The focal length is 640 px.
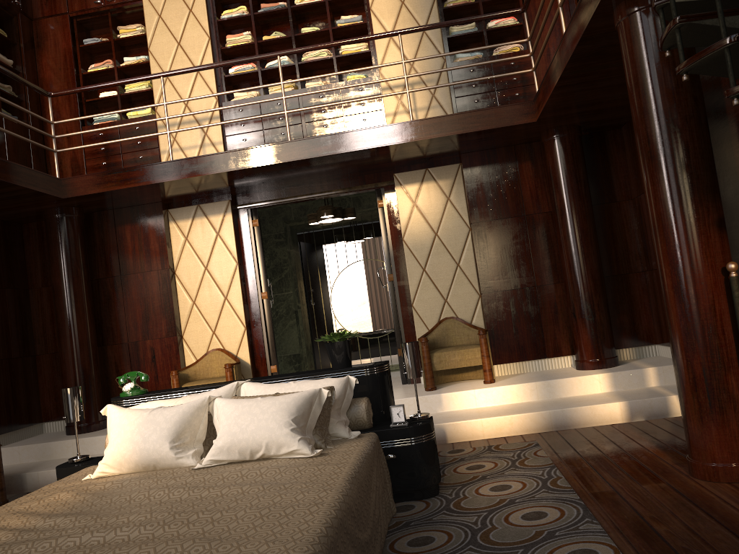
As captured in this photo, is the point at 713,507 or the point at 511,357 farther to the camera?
the point at 511,357

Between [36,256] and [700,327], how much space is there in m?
5.47

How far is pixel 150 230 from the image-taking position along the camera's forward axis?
5.77 m

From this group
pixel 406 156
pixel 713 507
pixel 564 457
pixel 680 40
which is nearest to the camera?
pixel 680 40

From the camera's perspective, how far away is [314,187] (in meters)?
5.86

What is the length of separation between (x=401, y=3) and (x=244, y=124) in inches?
70.3

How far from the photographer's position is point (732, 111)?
2.86 meters

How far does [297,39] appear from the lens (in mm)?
6041

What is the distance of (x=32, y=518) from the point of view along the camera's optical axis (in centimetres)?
217

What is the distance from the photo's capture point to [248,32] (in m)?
6.03

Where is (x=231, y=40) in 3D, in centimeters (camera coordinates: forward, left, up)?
(605, 131, 224)

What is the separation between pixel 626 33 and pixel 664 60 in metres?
0.24

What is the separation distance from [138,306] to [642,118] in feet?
14.6

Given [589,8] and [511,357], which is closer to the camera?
[589,8]

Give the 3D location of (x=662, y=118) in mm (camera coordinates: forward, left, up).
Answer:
(2866, -1314, 709)

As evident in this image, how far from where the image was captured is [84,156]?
6035 mm

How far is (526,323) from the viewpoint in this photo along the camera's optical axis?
539 cm

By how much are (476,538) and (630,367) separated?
2807 millimetres

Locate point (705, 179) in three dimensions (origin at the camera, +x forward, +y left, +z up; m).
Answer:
(2.82, -1.48, 0.43)

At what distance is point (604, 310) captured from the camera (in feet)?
16.4

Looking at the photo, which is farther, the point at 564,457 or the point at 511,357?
the point at 511,357

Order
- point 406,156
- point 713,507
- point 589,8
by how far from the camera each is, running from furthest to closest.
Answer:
point 406,156, point 589,8, point 713,507

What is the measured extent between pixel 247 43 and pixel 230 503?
4953 millimetres
